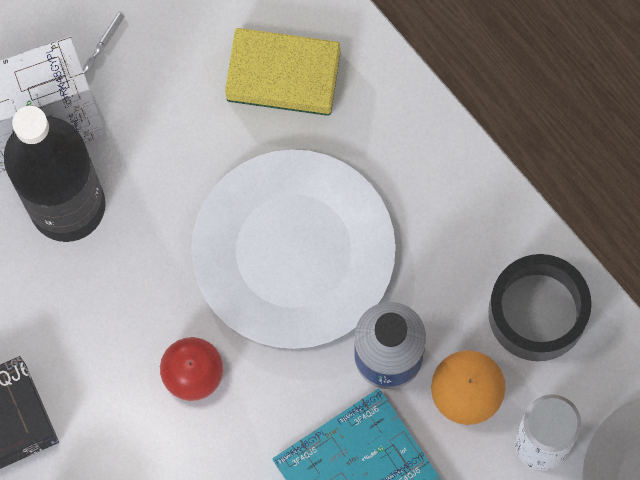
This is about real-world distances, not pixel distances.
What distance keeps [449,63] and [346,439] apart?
2.955 feet

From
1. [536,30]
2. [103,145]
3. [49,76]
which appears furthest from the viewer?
[536,30]

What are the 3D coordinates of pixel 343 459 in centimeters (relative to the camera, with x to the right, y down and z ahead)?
(2.3, 21.0, 242.5)

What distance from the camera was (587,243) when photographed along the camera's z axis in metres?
3.161

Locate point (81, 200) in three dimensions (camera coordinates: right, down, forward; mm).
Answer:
(-224, -37, 2375)

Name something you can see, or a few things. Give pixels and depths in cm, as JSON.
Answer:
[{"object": "bottle", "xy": [389, 345], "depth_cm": 233.2}]

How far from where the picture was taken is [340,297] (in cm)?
246.8

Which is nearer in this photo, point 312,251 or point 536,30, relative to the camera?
point 312,251

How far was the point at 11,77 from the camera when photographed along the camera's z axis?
2.362 meters

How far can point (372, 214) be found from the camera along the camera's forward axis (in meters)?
2.481

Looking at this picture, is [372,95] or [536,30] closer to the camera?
[372,95]

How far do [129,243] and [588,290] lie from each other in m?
0.452

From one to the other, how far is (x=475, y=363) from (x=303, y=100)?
315mm

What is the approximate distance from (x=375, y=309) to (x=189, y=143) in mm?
282

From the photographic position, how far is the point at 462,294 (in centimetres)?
247.6

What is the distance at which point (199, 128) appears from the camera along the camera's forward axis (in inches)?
99.08

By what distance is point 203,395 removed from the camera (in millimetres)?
2420

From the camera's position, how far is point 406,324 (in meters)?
2.331
